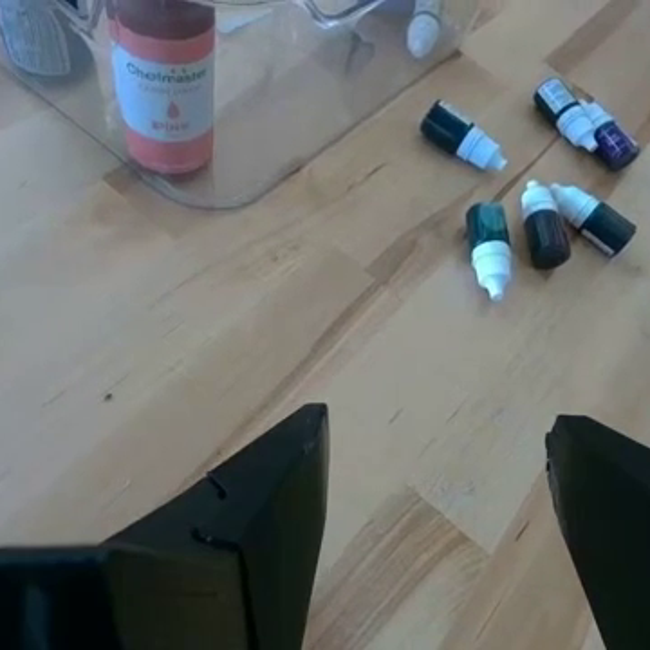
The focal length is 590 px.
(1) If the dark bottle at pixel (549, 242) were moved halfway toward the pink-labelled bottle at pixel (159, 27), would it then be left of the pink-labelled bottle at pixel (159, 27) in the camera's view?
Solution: no
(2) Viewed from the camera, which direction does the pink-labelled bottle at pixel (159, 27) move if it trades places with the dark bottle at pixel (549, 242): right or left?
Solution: right
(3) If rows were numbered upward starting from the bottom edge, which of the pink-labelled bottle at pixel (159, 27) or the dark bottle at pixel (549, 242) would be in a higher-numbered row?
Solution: the pink-labelled bottle
